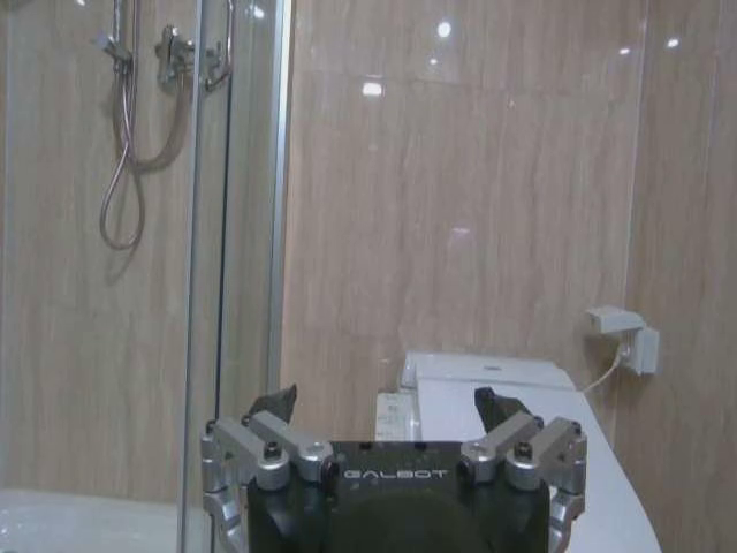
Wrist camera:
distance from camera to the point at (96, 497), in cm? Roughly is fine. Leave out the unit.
112

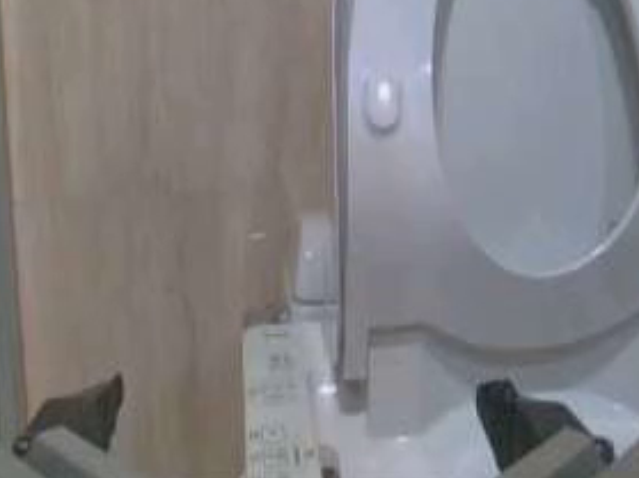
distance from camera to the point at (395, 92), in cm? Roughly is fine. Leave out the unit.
66

